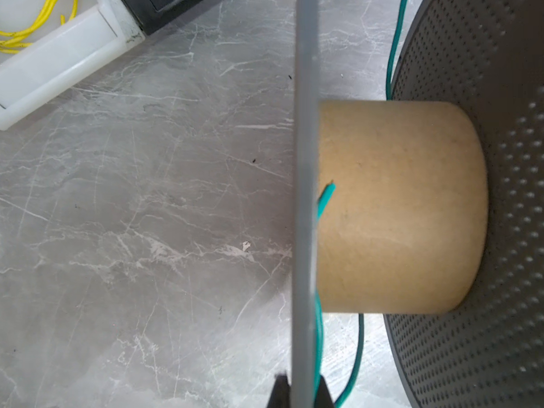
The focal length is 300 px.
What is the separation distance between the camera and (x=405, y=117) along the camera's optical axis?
10.5 centimetres

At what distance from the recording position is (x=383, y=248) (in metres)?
0.097

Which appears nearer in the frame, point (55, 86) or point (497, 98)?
point (497, 98)

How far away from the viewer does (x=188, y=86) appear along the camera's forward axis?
10.24 inches

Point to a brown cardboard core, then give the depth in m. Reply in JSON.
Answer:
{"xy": [398, 206], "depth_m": 0.095}

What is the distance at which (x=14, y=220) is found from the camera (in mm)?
260

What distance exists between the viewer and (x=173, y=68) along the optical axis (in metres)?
0.262

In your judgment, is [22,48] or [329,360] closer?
[329,360]

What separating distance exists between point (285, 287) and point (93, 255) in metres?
0.154

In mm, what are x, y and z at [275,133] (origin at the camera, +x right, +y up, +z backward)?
(4, 54, -254)

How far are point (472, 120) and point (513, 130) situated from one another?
2.1 centimetres

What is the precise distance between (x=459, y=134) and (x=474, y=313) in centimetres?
5.8

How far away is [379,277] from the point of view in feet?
0.332

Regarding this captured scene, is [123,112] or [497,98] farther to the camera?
[123,112]

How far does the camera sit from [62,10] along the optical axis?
0.262 m

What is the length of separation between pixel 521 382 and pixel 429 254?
0.040 m

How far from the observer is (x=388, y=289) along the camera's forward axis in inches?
4.06

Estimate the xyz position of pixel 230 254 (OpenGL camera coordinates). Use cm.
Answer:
(-3.2, -3.9, -24.9)
